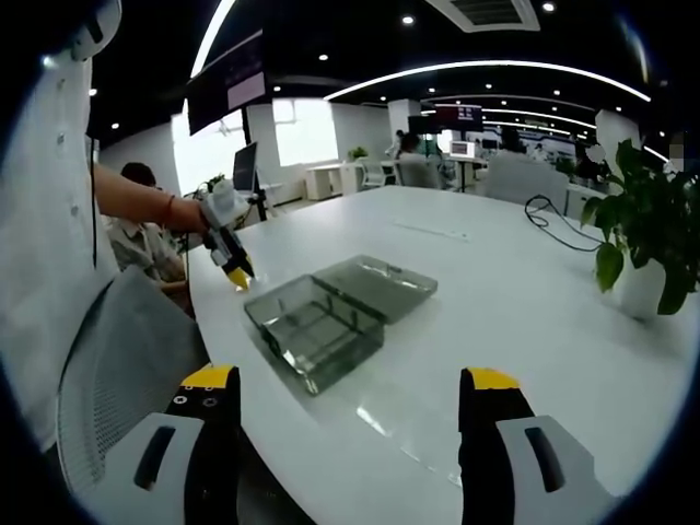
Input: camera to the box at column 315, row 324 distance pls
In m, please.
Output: 0.315 m.
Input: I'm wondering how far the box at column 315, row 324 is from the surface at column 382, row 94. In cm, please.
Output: 653.3 cm.
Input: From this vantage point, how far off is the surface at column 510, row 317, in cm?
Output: 26.7 cm.
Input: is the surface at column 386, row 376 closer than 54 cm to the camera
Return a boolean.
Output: True
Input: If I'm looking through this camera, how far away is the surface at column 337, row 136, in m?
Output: 5.261 m.
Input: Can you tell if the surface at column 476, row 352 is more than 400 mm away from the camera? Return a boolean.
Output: False
